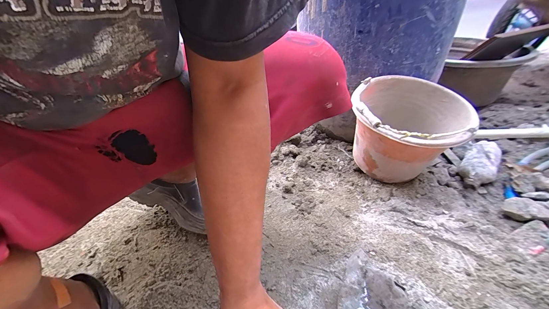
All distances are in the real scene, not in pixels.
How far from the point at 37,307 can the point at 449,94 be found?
82.8 centimetres

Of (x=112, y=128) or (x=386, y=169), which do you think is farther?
(x=386, y=169)

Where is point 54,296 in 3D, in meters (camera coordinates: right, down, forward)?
(-0.259, 0.166, 0.282)

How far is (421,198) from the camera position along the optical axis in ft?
1.920

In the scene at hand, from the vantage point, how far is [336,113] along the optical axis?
35.5cm

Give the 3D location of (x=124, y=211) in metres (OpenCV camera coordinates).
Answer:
(-0.395, 0.150, 0.635)

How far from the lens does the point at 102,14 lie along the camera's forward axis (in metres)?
0.131

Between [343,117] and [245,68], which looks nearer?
[245,68]

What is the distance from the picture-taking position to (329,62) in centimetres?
33.3

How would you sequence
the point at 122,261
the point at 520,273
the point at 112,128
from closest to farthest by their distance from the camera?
the point at 112,128 → the point at 520,273 → the point at 122,261

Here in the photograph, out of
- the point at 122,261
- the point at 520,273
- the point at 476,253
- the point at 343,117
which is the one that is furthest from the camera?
the point at 343,117

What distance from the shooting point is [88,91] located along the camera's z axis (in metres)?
0.179

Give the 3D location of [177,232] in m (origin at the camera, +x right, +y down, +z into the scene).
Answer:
(-0.228, 0.183, 0.564)

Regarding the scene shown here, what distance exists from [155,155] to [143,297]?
0.273 meters

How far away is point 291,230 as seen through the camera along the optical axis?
579mm

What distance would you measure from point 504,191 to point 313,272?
20.01 inches

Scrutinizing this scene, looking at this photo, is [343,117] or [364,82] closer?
[364,82]

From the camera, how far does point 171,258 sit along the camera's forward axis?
1.658 feet

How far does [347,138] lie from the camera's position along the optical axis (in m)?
0.876

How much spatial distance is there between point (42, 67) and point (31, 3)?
39mm

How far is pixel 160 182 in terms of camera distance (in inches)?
21.04

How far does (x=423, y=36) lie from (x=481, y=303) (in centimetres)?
62.1
